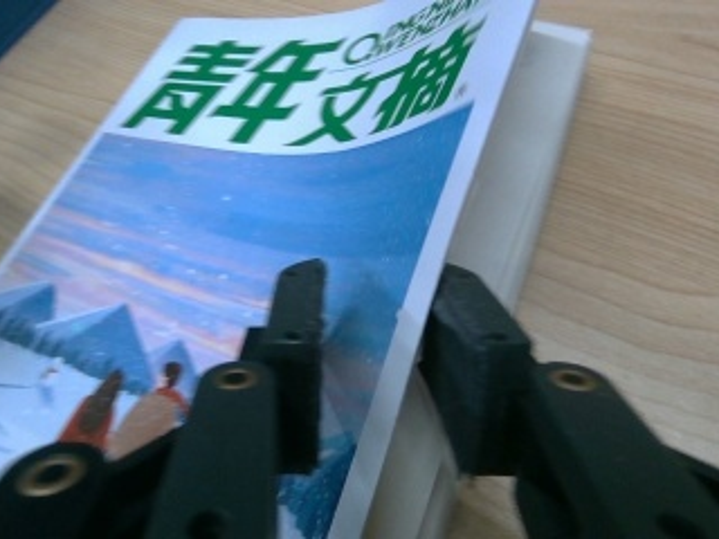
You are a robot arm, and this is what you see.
How far is the surface at x=246, y=93 from me, looking through this camera? No need to be exact.
Answer: That's 8 inches.
Guess how far the surface at x=50, y=400 is from the lens. No need to be exact.
Answer: Somewhere near 6 inches.
Find the distance between the surface at x=131, y=333 and the camera. No need to be exact.
Answer: Approximately 6 inches.
Camera-to-surface at x=394, y=34 range? No need to be exact.
Answer: 7 inches, roughly.
